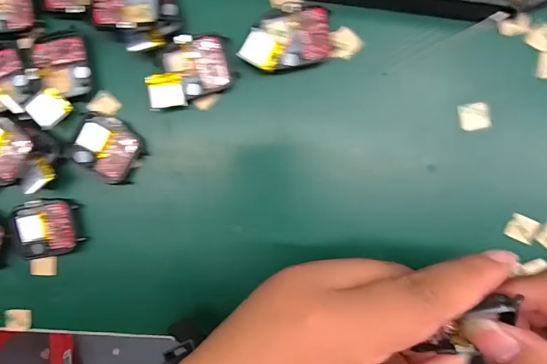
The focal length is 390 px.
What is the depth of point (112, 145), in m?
0.25
